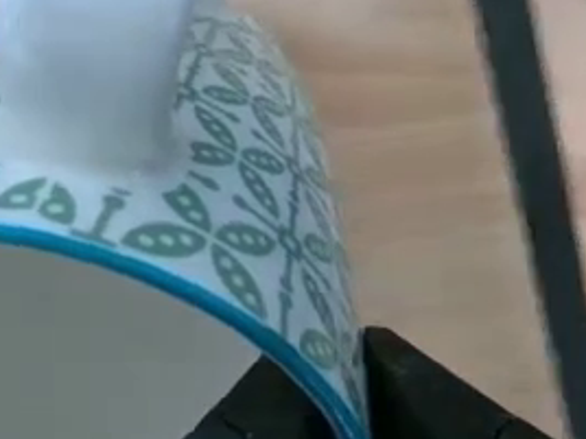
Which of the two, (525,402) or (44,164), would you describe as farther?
(525,402)

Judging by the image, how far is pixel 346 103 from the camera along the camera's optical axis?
0.177 meters

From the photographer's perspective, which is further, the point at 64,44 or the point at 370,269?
the point at 370,269

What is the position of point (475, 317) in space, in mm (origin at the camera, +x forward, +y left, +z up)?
(185, -47, -26)

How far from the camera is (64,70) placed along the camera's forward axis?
7.5cm

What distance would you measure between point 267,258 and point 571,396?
0.110 meters

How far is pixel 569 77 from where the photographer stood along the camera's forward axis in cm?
32.2

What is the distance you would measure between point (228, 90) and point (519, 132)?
71mm

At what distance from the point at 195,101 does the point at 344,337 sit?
0.133ft

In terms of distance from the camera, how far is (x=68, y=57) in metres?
0.074

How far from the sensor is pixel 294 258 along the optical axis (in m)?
0.088

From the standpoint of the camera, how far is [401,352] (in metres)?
0.093

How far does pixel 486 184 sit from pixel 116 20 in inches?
4.98

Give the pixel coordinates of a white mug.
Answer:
(22,311)

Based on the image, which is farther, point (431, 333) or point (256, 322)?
point (431, 333)

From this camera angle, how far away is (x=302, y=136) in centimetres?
11.8

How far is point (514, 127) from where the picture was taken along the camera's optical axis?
0.152 meters

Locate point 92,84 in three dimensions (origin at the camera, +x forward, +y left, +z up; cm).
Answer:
(7.6, 2.2, 1.5)
